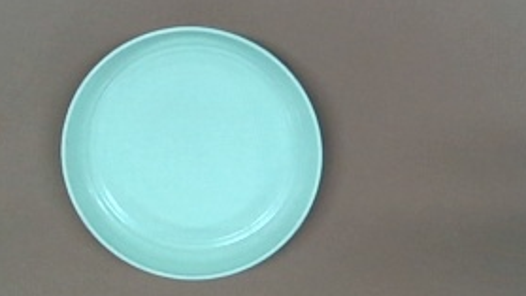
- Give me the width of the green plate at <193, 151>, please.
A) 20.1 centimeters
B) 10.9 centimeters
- A
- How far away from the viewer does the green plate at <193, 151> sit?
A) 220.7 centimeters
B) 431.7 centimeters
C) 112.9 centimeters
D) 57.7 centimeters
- D
